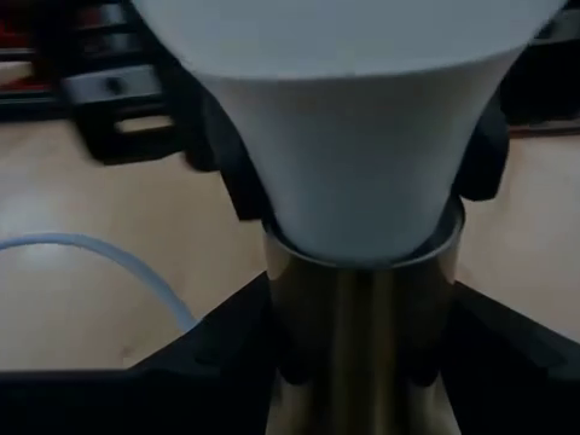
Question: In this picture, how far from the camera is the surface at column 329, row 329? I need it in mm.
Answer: 72 mm.

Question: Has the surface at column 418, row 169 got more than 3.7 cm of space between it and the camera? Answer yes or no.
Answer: Yes.

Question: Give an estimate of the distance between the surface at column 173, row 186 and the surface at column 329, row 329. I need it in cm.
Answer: 21.4 cm.

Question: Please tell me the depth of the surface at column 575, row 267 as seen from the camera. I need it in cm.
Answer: 16.8 cm.

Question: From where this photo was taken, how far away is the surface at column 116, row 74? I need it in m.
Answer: 0.140 m.

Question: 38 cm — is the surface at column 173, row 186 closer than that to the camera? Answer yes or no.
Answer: Yes.

